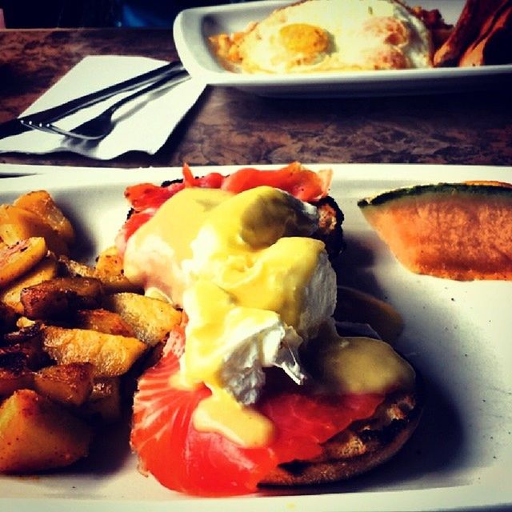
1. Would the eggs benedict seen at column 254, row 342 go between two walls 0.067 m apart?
No.
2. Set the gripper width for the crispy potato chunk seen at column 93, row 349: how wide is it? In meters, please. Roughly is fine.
In reality, the crispy potato chunk seen at column 93, row 349 is 0.02 m wide.
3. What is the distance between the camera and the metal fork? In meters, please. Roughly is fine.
The z-distance from the camera to the metal fork is 0.76 m.
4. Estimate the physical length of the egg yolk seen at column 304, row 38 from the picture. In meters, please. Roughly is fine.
Tip to tip, the egg yolk seen at column 304, row 38 measures about 0.04 m.
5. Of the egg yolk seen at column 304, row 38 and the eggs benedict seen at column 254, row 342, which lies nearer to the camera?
For the egg yolk seen at column 304, row 38 versus the eggs benedict seen at column 254, row 342, closer to the camera is the eggs benedict.
